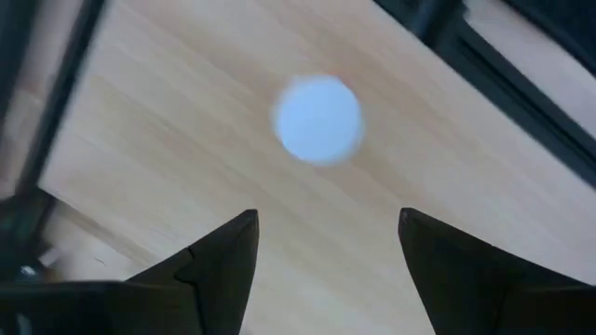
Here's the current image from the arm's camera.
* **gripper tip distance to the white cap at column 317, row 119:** 4.1 centimetres
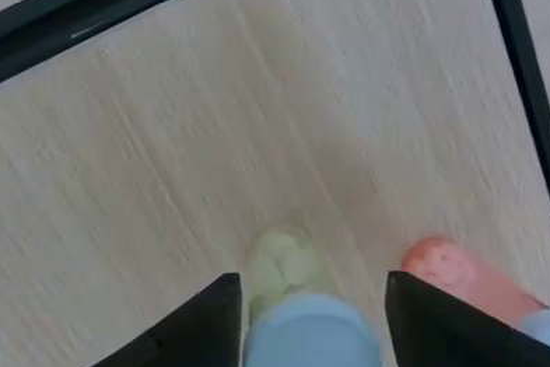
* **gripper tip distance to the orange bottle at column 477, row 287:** 6.6 centimetres
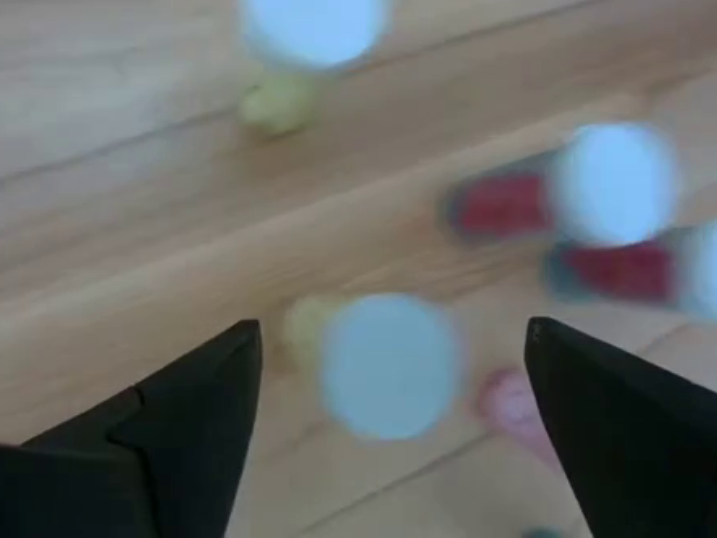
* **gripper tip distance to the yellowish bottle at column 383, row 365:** 1.7 centimetres
